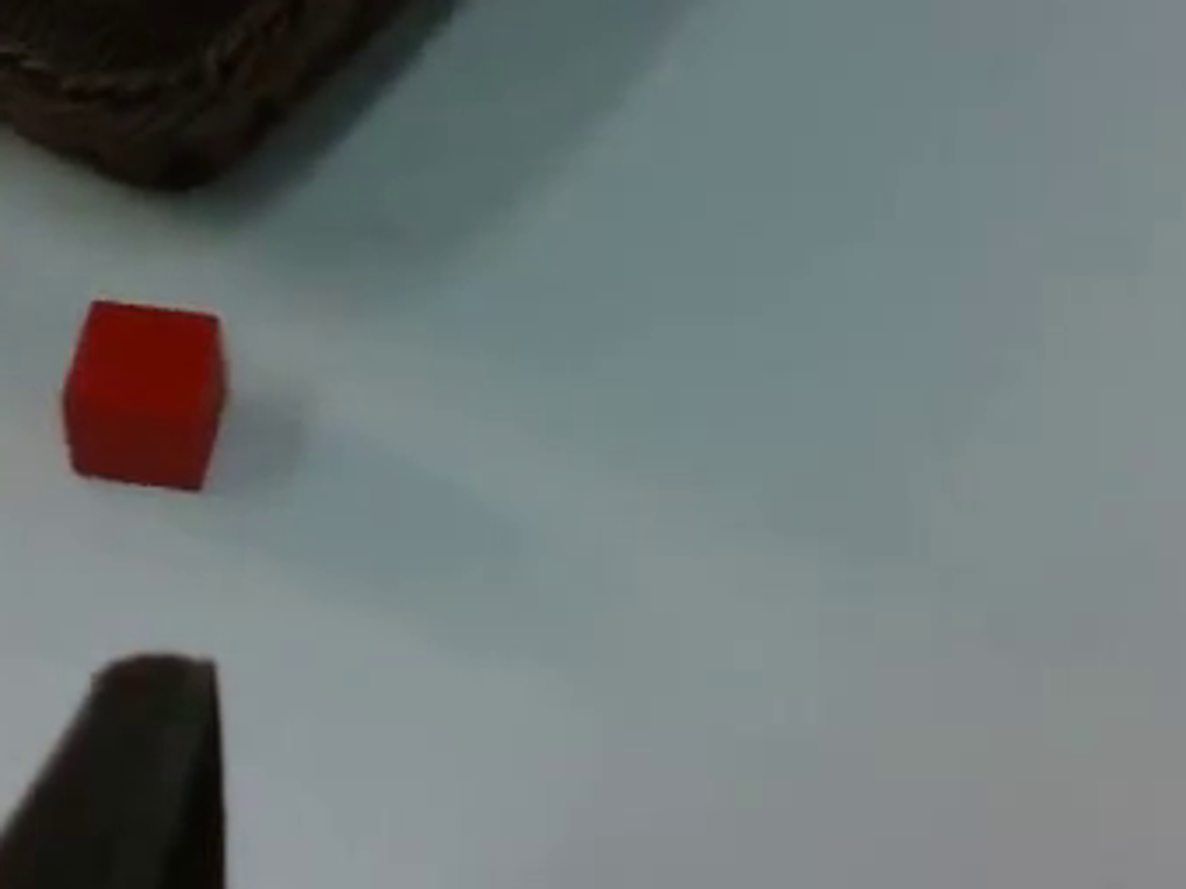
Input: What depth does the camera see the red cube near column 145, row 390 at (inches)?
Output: 17.7
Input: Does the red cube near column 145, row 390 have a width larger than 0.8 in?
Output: yes
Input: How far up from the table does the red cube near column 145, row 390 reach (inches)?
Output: 1.1
